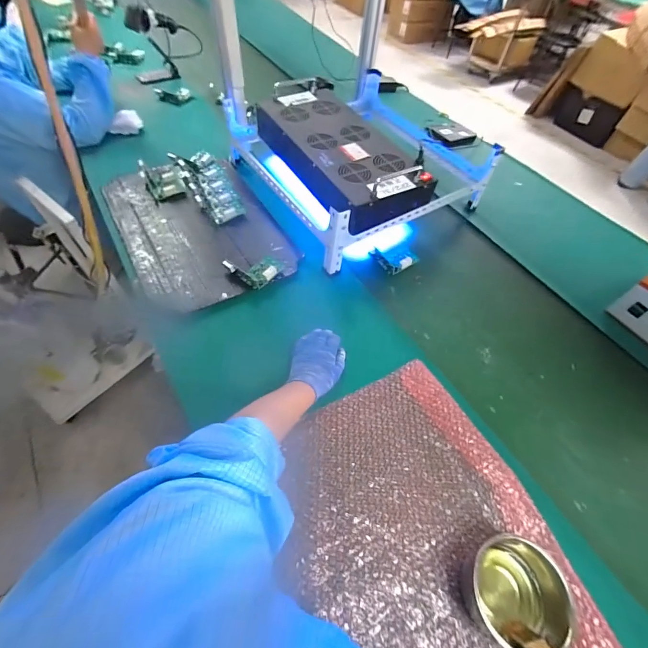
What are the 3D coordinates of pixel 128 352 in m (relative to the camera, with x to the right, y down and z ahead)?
(-0.816, 0.121, 1.418)

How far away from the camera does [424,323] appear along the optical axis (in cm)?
73.6

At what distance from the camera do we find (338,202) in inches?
28.90

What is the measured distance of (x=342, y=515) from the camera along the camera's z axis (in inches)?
20.05

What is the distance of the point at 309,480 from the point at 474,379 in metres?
0.381

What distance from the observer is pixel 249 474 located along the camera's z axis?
0.284 metres

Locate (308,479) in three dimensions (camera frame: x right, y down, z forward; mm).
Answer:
(-24, 243, 529)

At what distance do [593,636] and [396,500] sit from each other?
281 millimetres

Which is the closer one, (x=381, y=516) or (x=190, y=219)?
(x=381, y=516)

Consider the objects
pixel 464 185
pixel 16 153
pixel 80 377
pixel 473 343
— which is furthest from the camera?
pixel 80 377

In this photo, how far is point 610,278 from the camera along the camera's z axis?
33.62 inches

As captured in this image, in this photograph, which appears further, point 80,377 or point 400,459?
point 80,377

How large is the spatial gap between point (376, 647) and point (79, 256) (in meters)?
1.455

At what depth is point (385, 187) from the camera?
0.739m

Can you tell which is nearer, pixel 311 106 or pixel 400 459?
pixel 400 459

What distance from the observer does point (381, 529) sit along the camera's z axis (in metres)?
0.505

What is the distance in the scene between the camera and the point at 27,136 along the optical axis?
102.2cm

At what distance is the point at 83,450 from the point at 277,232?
4.174ft

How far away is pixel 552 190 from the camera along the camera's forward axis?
1.094m

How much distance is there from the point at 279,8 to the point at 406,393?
1758 mm

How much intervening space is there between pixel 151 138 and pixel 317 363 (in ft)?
3.239

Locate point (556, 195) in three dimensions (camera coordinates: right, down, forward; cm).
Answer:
(74.5, -41.1, 108.7)

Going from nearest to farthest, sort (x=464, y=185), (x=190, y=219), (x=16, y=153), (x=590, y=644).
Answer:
(x=590, y=644) < (x=190, y=219) < (x=464, y=185) < (x=16, y=153)
